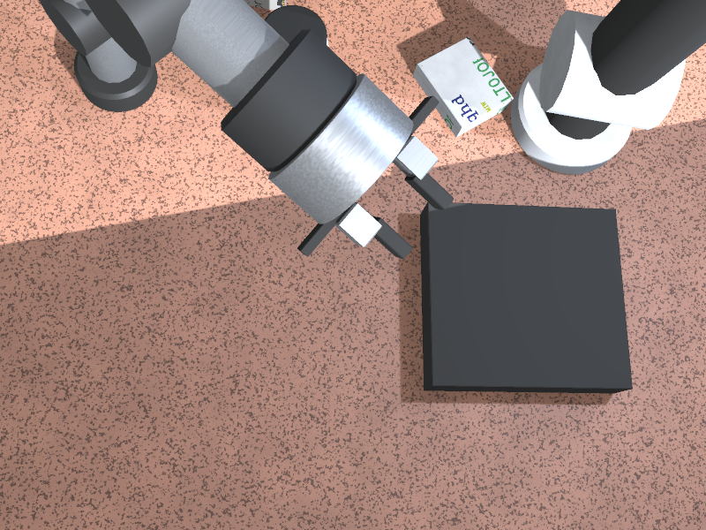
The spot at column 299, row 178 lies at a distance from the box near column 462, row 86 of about 459 mm.
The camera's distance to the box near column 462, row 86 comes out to 823 mm.
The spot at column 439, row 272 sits 747 mm from the camera.
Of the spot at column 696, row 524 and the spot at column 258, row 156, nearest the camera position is the spot at column 258, row 156.
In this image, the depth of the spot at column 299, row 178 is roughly 413 mm.
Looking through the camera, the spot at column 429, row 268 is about 749 mm away.
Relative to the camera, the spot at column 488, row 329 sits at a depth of 738 mm.
